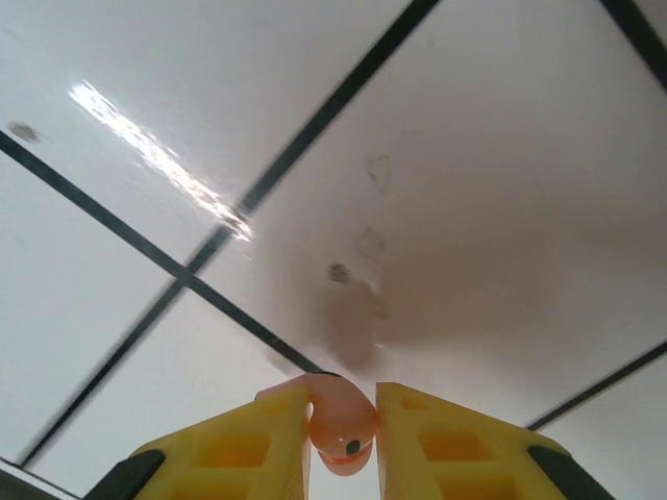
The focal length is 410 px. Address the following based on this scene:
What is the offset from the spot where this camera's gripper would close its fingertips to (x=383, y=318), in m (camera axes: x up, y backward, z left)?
(0.019, -0.009, -0.010)

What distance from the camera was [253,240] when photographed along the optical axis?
9.5 centimetres

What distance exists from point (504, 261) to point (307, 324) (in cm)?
5.0

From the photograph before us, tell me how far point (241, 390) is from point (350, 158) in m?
0.071

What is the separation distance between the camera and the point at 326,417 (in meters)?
0.085

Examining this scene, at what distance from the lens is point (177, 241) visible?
95 millimetres

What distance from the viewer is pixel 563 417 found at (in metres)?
0.114

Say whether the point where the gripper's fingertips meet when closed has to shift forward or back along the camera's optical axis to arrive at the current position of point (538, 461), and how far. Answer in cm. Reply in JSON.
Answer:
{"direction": "back", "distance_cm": 3.5}

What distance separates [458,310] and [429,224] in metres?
0.024

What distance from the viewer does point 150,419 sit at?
0.122 meters

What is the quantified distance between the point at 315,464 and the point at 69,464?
0.264 ft

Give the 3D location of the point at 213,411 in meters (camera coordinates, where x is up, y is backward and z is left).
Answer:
(-0.046, -0.119, 0.035)

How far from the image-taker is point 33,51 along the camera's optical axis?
79 mm

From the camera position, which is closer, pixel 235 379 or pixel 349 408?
pixel 349 408

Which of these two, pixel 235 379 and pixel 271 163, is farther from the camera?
pixel 235 379

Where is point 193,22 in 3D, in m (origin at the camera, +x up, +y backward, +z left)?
(0.043, -0.076, 0.026)

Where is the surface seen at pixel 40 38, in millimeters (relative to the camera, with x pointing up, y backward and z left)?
(41, -78, 56)

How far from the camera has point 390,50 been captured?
0.076 meters

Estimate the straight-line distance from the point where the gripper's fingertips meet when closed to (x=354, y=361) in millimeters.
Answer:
17

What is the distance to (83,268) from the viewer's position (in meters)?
0.100

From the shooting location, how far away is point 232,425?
0.235ft

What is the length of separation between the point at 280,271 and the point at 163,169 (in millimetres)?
34

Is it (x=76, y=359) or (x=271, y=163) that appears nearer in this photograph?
(x=271, y=163)

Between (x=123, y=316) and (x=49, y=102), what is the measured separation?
5.2 centimetres

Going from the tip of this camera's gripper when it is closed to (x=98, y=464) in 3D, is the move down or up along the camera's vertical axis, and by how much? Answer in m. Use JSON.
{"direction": "down", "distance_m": 0.034}
